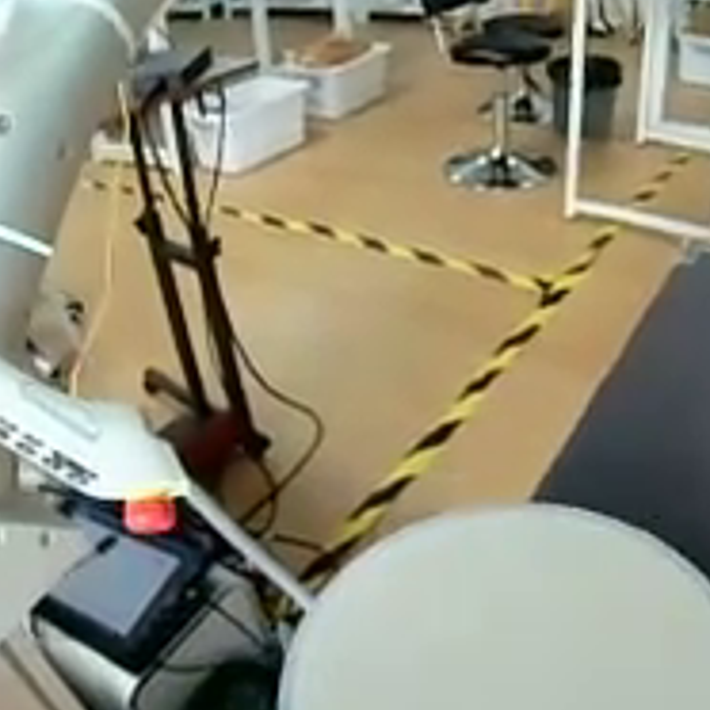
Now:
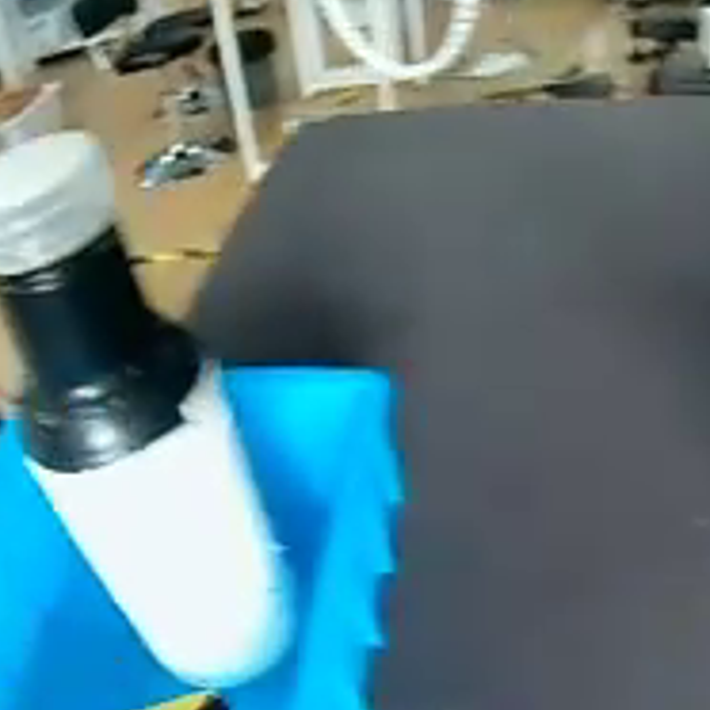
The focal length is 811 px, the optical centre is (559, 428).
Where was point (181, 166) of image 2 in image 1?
[495, 173]
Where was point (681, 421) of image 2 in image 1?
out of view
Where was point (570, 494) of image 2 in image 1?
out of view
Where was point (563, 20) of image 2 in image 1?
out of view
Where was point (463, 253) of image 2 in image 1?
out of view
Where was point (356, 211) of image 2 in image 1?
out of view
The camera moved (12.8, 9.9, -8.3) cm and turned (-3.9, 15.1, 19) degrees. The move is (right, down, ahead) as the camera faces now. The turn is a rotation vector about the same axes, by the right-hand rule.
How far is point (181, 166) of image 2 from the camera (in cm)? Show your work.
Match in image 1: (495, 173)
Lens distortion: too large to triangulate
Estimated depth: about 228.7 cm
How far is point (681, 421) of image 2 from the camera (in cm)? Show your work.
Match in image 1: out of view, so can't triangulate
Estimated depth: about 38.2 cm
